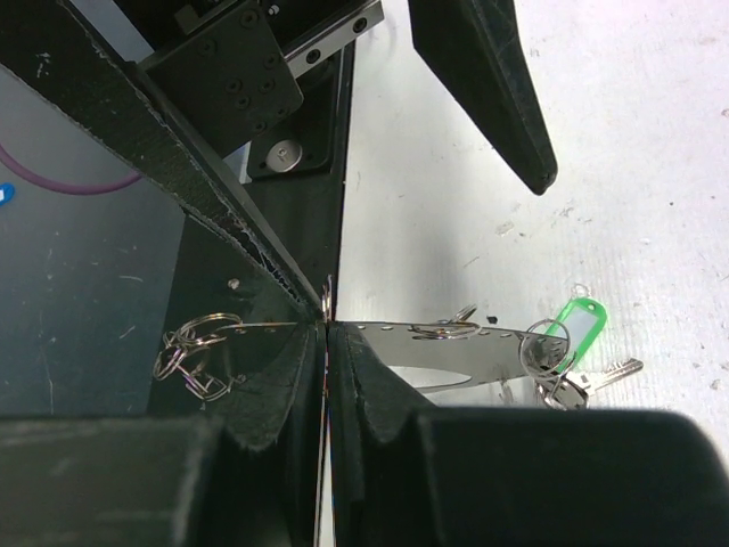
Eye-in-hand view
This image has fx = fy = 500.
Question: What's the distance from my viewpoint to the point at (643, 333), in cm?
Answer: It's about 26.7 centimeters away.

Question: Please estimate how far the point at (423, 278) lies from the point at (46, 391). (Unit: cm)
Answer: About 30.3 centimeters, straight-line.

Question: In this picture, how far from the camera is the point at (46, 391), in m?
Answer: Estimated at 0.369 meters.

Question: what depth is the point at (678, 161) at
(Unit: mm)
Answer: The camera is 300 millimeters from the point at (678, 161).

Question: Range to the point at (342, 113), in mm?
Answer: The point at (342, 113) sits about 389 millimeters away.

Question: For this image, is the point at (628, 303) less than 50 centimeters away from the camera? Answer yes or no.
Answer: Yes.

